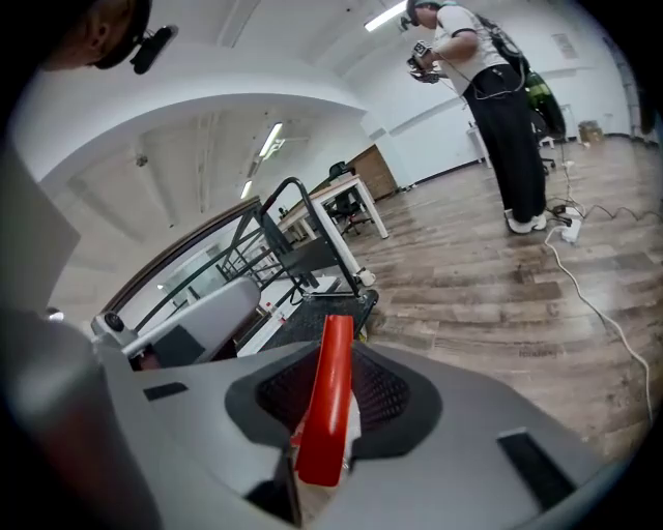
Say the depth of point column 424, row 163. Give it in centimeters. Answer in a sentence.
Point column 424, row 163 has a depth from the camera of 307.3cm.
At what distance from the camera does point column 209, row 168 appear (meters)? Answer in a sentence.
From the lens, point column 209, row 168 is about 3.242m away.
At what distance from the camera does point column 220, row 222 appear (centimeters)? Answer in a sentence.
The depth of point column 220, row 222 is 92.0cm.
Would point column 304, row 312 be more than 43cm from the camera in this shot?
yes
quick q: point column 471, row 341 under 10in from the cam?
no
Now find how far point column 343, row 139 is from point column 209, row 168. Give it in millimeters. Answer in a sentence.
The direct distance between point column 209, row 168 and point column 343, row 139 works out to 3809mm.
